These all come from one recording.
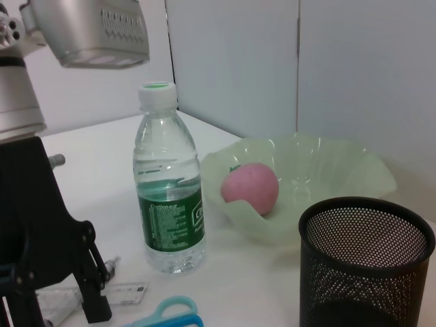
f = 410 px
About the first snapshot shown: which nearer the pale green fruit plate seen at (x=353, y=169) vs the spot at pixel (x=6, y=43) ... the spot at pixel (x=6, y=43)
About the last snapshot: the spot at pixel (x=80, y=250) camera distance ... 29 cm
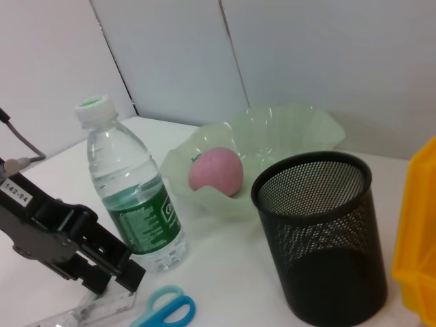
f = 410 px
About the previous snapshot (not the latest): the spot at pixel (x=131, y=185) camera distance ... 58 cm
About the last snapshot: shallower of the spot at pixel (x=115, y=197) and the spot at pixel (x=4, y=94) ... the spot at pixel (x=115, y=197)
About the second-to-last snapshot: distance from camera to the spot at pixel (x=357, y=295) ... 25 cm
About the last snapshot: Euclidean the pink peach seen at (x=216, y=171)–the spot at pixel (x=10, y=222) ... 21 cm
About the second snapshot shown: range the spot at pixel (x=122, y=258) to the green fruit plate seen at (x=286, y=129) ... 28 cm
